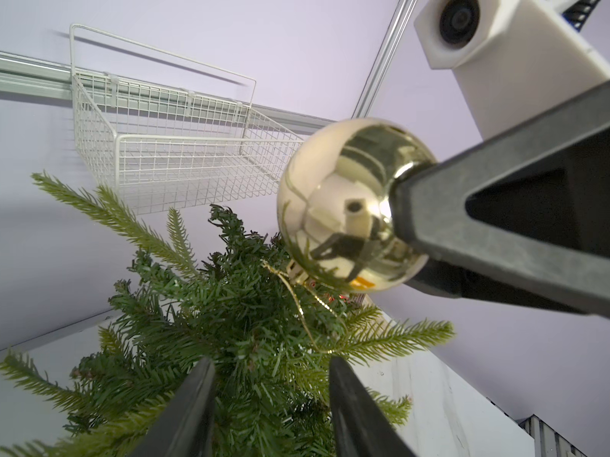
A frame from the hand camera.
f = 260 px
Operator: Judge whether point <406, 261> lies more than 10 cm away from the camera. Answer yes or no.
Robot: No
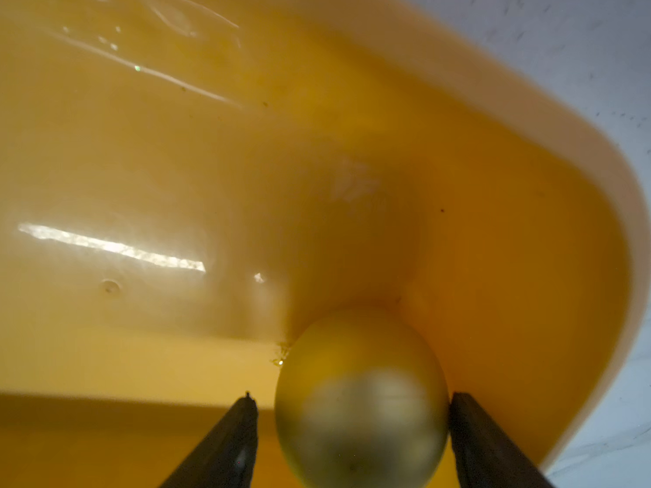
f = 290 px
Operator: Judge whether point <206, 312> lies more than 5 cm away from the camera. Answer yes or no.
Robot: Yes
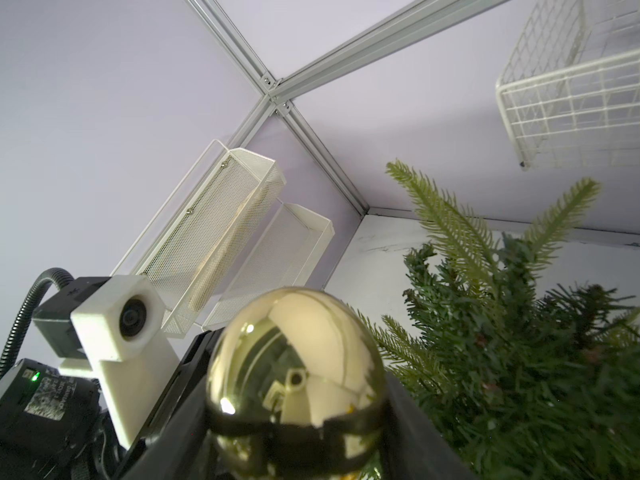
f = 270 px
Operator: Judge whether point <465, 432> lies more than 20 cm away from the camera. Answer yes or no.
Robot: No
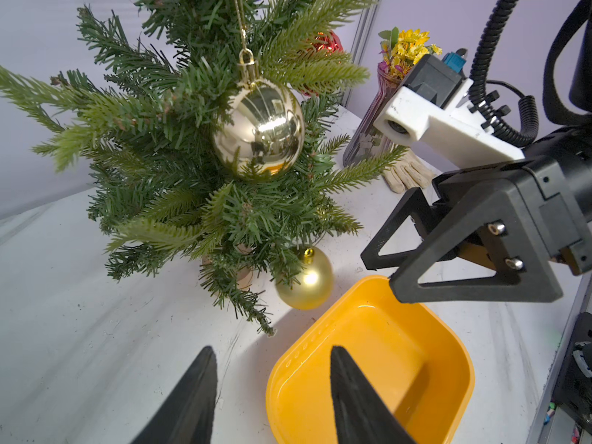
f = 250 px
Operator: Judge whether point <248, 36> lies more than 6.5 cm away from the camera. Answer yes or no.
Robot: Yes
